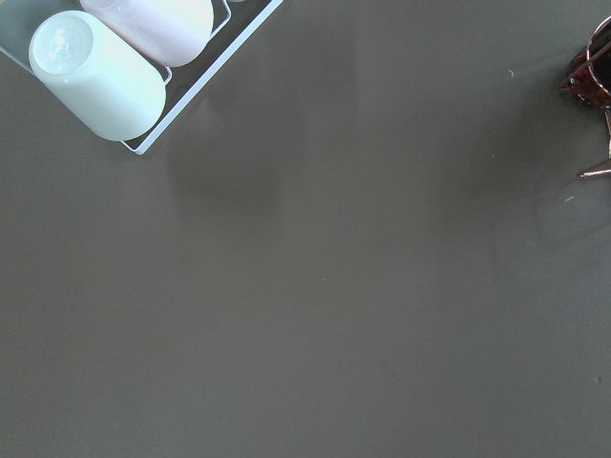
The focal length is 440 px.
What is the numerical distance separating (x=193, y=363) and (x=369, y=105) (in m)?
0.31

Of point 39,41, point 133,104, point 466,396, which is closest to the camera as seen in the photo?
point 39,41

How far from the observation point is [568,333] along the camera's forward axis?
0.41 metres

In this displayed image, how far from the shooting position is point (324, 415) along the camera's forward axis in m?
0.42

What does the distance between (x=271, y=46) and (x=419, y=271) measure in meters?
0.27

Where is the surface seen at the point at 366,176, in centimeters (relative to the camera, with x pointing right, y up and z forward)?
(5.9, 5.5, 43.9)

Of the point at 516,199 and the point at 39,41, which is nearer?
the point at 39,41

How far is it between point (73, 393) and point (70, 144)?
253mm

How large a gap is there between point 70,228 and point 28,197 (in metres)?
0.06

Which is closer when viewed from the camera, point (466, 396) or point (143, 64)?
point (143, 64)

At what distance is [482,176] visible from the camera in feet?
1.41

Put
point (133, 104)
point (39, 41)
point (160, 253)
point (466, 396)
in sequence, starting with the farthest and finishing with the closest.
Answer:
point (160, 253) → point (466, 396) → point (133, 104) → point (39, 41)

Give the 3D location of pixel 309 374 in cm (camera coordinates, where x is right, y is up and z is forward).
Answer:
(0.4, -13.6, 42.3)

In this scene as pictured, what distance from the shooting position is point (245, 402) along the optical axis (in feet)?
1.39

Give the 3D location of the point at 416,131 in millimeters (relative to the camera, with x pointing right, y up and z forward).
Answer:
(110, 100, 440)

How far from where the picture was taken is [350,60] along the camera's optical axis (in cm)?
45.3

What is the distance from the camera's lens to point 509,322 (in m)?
0.41

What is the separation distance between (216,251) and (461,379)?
26.3 cm

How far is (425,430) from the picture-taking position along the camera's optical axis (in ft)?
1.35

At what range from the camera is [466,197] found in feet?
1.41

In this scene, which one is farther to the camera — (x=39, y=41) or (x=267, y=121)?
(x=267, y=121)

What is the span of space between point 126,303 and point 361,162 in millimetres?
273

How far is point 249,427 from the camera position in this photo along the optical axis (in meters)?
0.42
